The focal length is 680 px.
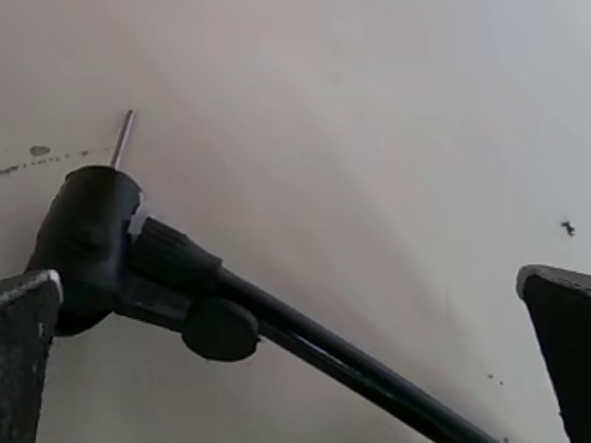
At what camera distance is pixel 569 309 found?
91 millimetres

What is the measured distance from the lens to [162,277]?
13.4 cm

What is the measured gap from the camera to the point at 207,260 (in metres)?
0.14

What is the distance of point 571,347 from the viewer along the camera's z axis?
0.298 ft

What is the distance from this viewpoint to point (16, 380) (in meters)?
0.08

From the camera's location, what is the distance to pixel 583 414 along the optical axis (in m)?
0.09

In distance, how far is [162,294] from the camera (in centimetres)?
13.4

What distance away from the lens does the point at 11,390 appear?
3.01 inches

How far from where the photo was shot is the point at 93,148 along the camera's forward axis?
15.6 centimetres
